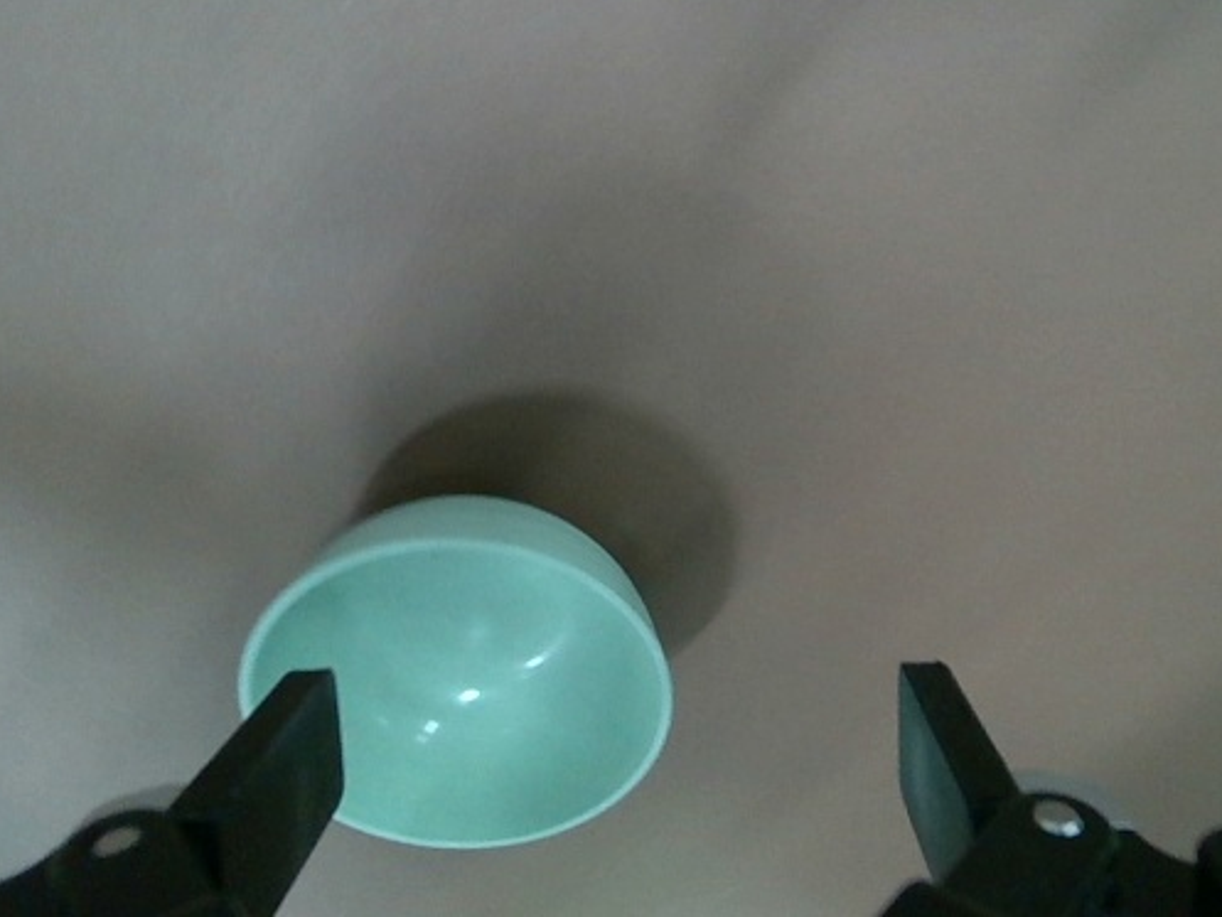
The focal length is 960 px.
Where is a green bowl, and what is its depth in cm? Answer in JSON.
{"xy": [488, 640], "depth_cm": 32.1}
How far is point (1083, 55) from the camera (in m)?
0.278
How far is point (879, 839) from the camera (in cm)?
41.4
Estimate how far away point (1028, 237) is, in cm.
30.1
